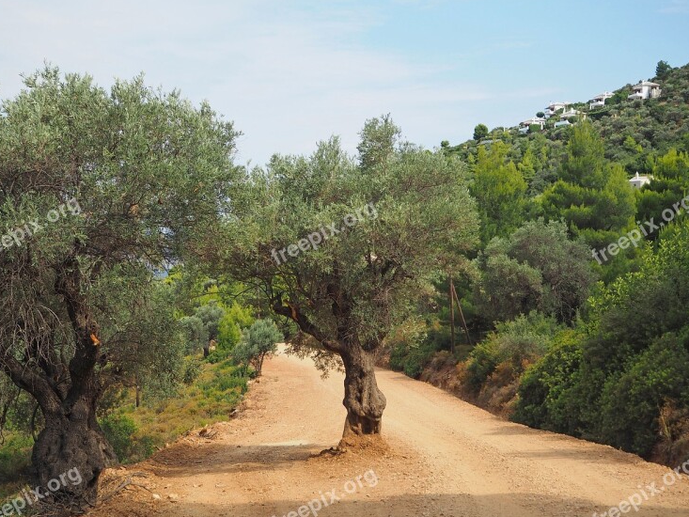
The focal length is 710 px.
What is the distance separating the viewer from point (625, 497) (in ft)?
38.9

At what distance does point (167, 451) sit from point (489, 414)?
12.9 meters

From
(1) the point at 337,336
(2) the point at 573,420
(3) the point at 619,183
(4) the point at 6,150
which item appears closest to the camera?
(4) the point at 6,150

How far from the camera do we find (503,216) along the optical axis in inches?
1651

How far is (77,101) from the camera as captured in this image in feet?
38.6

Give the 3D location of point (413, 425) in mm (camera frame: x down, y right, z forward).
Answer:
(5468, 2249, 23153)

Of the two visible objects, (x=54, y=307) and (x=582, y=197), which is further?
(x=582, y=197)

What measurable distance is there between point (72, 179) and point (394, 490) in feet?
26.9

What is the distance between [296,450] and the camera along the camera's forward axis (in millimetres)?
19456

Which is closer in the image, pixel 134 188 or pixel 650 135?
pixel 134 188

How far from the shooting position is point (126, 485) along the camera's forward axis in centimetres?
1411

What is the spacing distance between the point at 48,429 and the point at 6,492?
11718 millimetres

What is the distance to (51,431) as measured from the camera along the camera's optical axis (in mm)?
12840

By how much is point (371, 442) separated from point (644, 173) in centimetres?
5536

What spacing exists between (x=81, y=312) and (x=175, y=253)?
1.92 m

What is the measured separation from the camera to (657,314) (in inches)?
772

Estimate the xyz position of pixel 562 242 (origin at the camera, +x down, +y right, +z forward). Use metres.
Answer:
(-0.82, 10.82, 35.03)

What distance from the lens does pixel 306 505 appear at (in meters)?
12.9

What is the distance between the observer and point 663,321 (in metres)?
19.4

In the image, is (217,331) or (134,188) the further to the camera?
(217,331)

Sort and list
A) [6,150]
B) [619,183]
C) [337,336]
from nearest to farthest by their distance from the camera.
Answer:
[6,150]
[337,336]
[619,183]

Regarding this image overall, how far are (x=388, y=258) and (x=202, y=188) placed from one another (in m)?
5.19

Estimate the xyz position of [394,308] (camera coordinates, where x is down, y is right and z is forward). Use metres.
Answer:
(1.20, 1.19, 16.83)
